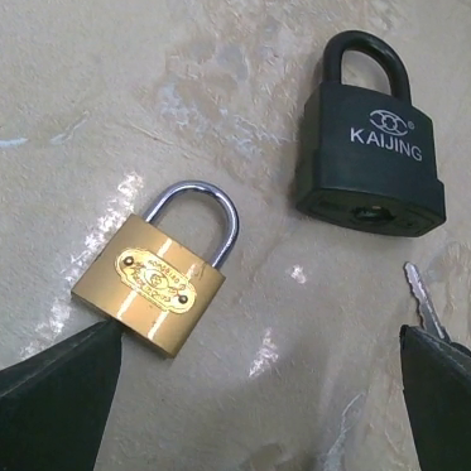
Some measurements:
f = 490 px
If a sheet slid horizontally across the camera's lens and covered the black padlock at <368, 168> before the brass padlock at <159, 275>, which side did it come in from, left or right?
right

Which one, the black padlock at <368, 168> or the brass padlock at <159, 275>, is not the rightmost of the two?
the brass padlock

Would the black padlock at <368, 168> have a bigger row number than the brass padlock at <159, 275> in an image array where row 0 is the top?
no

